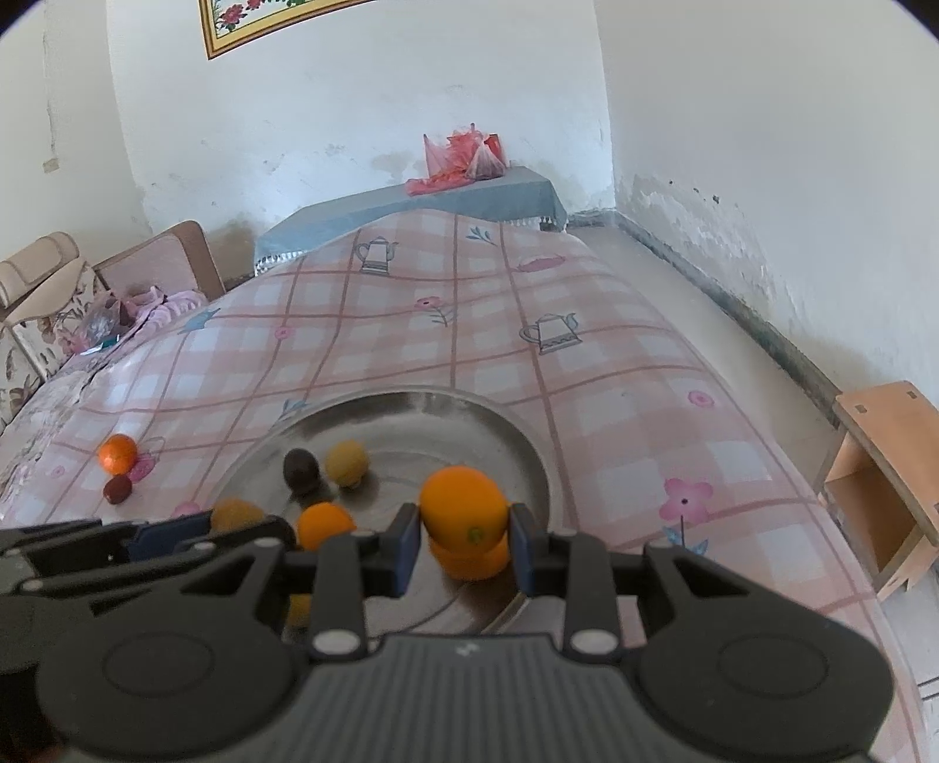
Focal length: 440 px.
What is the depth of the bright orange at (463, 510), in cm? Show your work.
Real size ≈ 3.0 cm
Edges: (460, 465), (467, 555)
Size in pixels = √((467 - 460)² + (555 - 465)²) = 90 px
Distance = focal length × real size / size in pixels = 440 × 3.0 / 90 = 14.7 cm
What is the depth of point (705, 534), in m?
0.177
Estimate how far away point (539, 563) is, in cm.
9.5
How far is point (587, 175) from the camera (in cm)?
214.9
